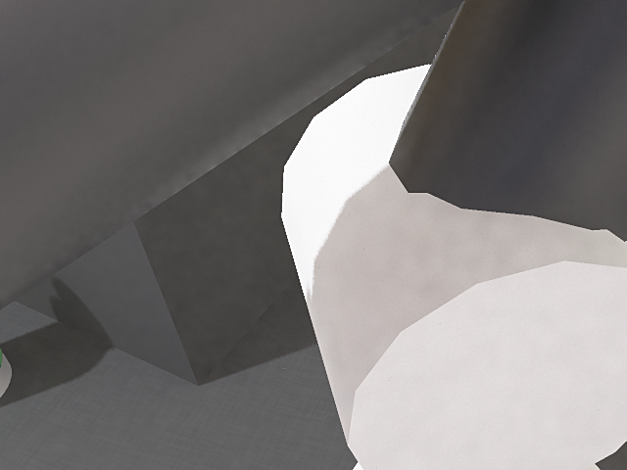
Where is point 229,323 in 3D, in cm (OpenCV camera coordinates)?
(-5.3, 5.6, 51.8)

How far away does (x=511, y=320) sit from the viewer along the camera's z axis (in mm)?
211

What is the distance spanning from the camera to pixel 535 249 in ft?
0.676

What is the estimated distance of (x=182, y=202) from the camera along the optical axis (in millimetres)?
451

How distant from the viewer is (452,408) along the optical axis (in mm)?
228

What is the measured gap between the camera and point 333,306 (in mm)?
238

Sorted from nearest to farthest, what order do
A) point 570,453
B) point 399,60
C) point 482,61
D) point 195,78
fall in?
point 195,78, point 482,61, point 570,453, point 399,60

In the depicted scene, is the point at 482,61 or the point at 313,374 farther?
the point at 313,374

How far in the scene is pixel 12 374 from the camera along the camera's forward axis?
54.2 centimetres

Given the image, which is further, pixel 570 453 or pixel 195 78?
pixel 570 453

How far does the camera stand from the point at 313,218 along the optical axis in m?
0.266

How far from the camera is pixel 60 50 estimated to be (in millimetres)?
129

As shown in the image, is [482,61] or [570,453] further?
[570,453]

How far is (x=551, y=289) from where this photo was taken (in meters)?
0.207

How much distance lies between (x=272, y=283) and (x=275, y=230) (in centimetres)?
3.8

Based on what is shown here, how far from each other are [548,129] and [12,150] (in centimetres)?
13.0

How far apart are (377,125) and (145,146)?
0.131 m

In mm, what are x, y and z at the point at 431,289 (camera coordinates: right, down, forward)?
(30, 14, 208)

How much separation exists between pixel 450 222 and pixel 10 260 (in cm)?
11.6

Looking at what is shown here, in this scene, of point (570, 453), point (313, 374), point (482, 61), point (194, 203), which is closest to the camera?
point (482, 61)

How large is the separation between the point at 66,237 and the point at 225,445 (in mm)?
340

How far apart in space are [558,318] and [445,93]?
0.068 metres

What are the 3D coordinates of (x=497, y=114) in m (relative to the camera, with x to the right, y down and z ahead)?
(0.047, -0.031, 0.211)
